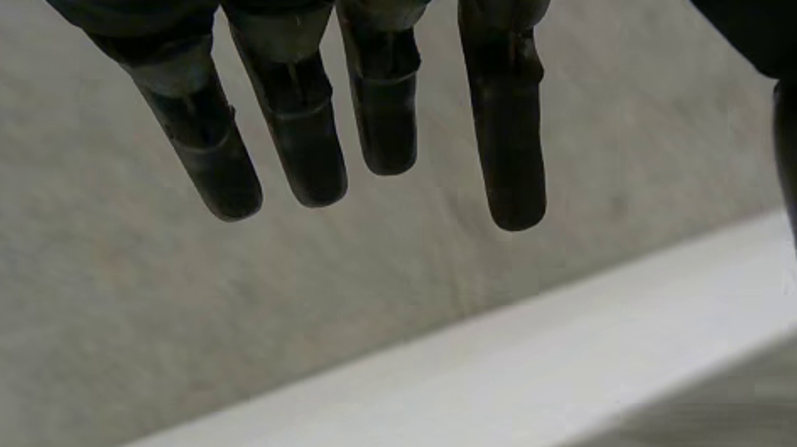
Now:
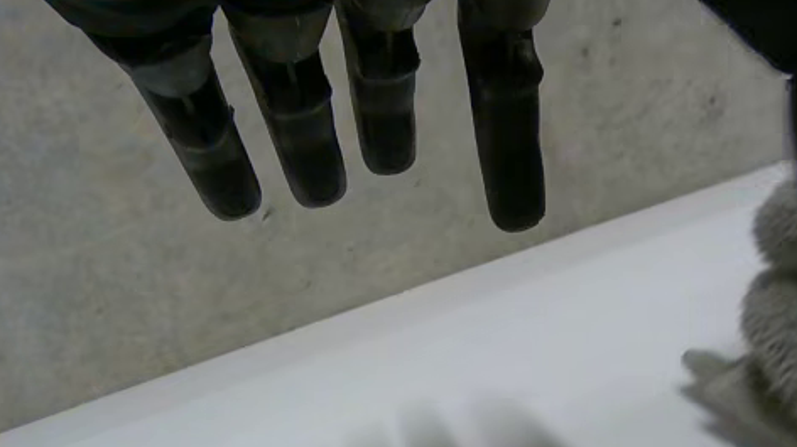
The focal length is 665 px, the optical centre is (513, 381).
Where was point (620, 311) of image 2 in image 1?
[577, 381]
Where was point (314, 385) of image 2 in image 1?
[328, 445]
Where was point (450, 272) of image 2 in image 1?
[404, 340]
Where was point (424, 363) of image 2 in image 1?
[425, 425]
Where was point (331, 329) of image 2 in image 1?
[309, 394]
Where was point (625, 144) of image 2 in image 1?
[550, 232]
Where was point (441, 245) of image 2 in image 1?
[397, 317]
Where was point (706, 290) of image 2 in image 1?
[640, 366]
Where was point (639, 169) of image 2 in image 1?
[561, 252]
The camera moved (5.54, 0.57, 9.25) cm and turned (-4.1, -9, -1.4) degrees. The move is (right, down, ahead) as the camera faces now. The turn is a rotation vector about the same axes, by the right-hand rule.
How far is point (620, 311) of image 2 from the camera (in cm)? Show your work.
Match in image 1: (577, 381)
Lens distortion: small
With the camera's turn undone = (577, 381) rotated by (4.1, 9, 1.4) degrees = (686, 335)
Parallax in x = 686 - 620 = 66 px
Pixels from centre = 686 - 513 = 173 px
Depth = (focal length · move right - pixels from centre · move ahead) / parallax = (665 · 5.54 - 173 · 9.25) / 66 = (3684.1 - 1600.25) / 66 = 2083.85 / 66 = 31.6 cm
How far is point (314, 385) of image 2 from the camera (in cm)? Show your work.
Match in image 1: (328, 445)
Lens distortion: small
With the camera's turn undone = (328, 445) rotated by (4.1, 9, 1.4) degrees = (436, 393)
Parallax in x = 436 - 314 = 122 px
Pixels from centre = 436 - 513 = -77 px
Depth = (focal length · move right - pixels from centre · move ahead) / parallax = (665 · 5.54 - (-77) · 9.25) / 122 = (3684.1 - (-712.25)) / 122 = 4396.35 / 122 = 36.0 cm
